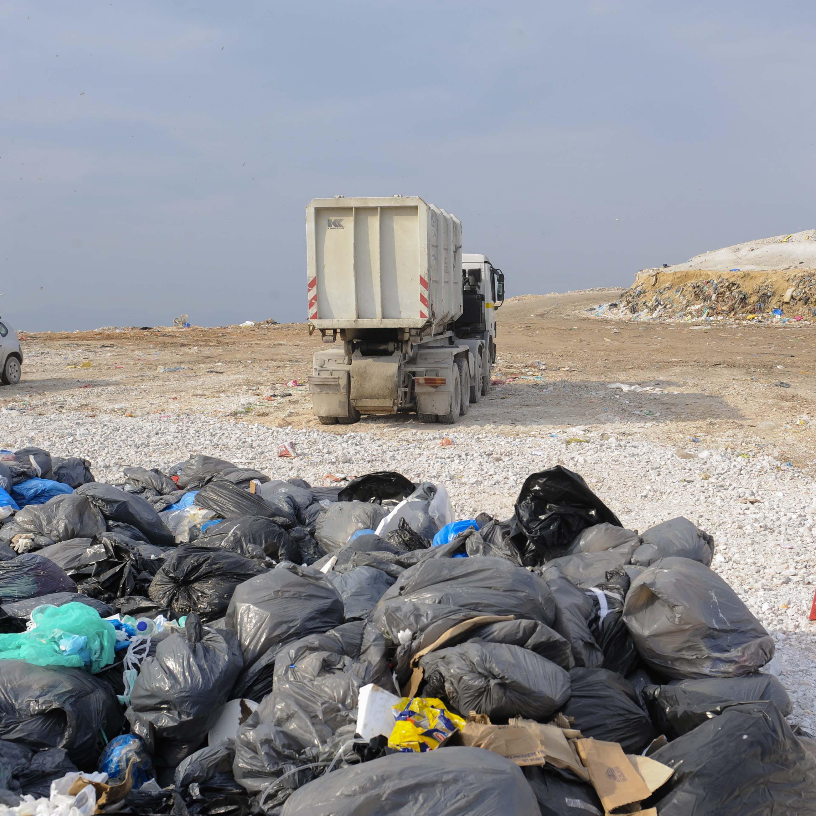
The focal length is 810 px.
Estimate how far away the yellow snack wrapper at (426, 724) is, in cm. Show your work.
Edge pixels: (394, 724), (465, 724)
Actual size ≈ 20.8 cm
Apparent size = 465 − 394 = 71 px
Distance = focal length × actual size / apparent size = 810 × 20.8 / 71 = 237.3 cm
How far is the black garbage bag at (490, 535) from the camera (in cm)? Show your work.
Edge pixels: (466, 543), (520, 554)
Actual size ≈ 29.9 cm
Apparent size = √((520 − 466)² + (554 − 543)²) = 55 px
Distance = focal length × actual size / apparent size = 810 × 29.9 / 55 = 440.3 cm
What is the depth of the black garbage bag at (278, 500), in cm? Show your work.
Edge pixels: (258, 488), (304, 523)
Actual size ≈ 40.4 cm
Apparent size = √((304 − 258)² + (523 − 488)²) = 58 px
Distance = focal length × actual size / apparent size = 810 × 40.4 / 58 = 564.2 cm
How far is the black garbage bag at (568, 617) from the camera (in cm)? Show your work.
Edge pixels: (555, 567), (578, 666)
Actual size ≈ 40.3 cm
Apparent size = √((578 − 555)² + (666 − 567)²) = 102 px
Distance = focal length × actual size / apparent size = 810 × 40.3 / 102 = 320.0 cm
